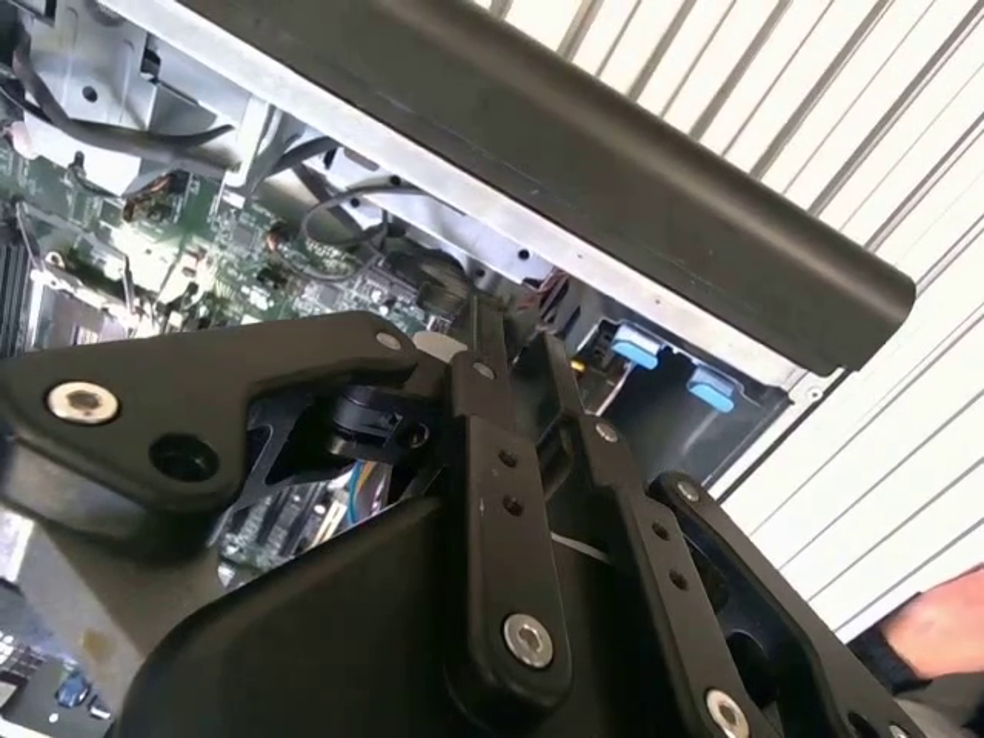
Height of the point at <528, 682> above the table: 298 millimeters.
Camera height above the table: 338 millimeters.
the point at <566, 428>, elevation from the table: 228 millimeters.
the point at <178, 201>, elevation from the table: 0 millimeters.
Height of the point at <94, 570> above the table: 294 millimeters.
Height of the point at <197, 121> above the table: 63 millimeters.
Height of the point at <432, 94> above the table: 157 millimeters.
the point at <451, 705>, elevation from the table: 298 millimeters.
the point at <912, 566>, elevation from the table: 0 millimeters.
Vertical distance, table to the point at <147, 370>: 273 millimeters.
